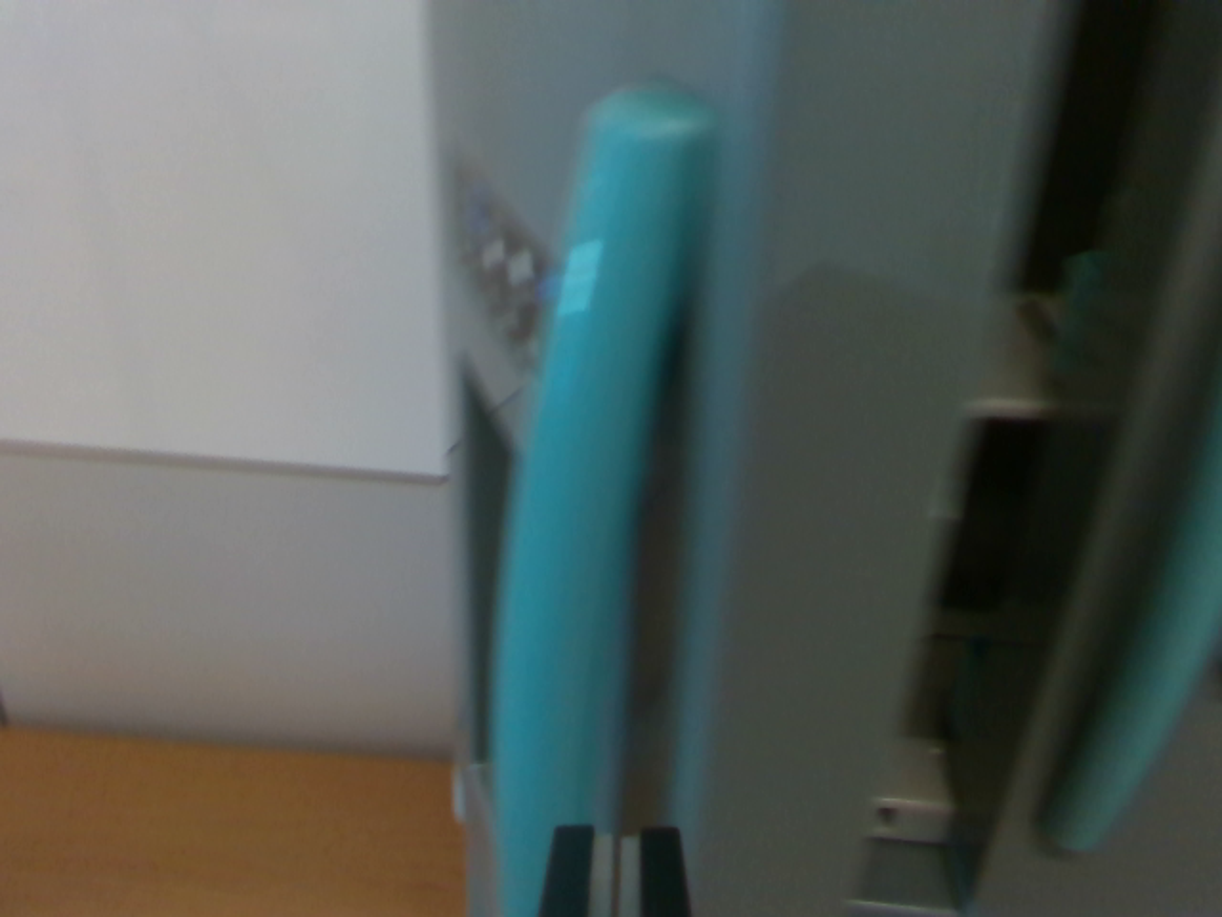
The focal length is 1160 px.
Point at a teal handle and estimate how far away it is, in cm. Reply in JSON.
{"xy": [634, 220], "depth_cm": 16.9}
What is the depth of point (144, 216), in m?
0.50
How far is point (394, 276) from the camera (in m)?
0.52
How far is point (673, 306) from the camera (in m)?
0.18
